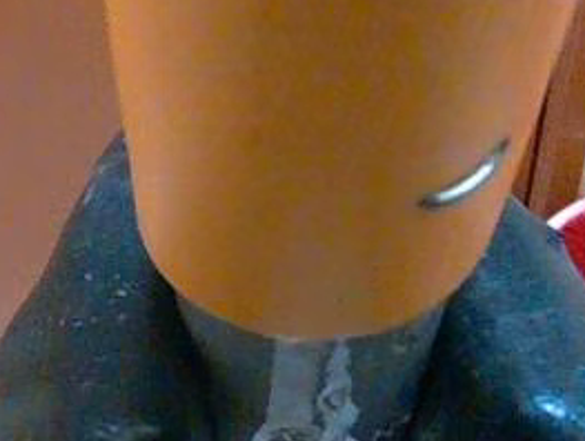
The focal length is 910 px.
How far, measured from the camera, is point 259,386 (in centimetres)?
6.8

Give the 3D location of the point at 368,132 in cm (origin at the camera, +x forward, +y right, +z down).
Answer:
(5.6, 0.5, -0.5)

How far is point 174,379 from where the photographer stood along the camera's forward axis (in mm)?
64

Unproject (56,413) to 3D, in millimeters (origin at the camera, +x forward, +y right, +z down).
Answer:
(59, -15, 12)

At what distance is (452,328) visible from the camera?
0.07m

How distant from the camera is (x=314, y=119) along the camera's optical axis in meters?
0.06

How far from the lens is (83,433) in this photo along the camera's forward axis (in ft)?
0.19

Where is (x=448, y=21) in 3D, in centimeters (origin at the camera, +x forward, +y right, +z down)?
(5.2, 0.9, -1.1)

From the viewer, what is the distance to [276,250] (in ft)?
0.19

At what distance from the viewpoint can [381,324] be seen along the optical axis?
0.206 feet

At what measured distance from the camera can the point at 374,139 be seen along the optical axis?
5.7cm

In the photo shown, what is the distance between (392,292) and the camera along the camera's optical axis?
0.06 metres
